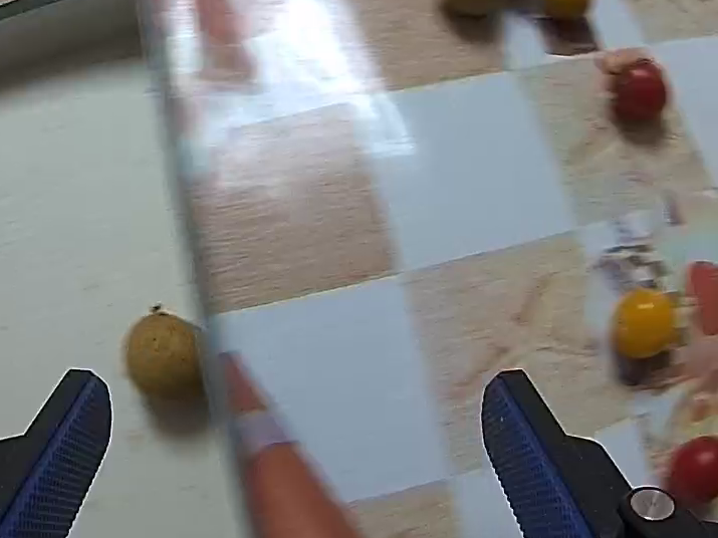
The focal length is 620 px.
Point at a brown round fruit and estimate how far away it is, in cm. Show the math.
Position in the image: (164, 346)
Edges: (157, 305), (165, 401)
Apparent size = √((165 − 157)² + (401 − 305)²) = 96 px
True size ≈ 2.8 cm
Distance from the camera = focal length × true size / apparent size = 620 × 2.8 / 96 = 18.1 cm
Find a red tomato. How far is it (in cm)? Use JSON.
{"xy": [699, 469], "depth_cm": 14.7}
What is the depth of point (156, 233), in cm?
20.6
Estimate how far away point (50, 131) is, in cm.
22.4
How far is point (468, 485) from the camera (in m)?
0.170
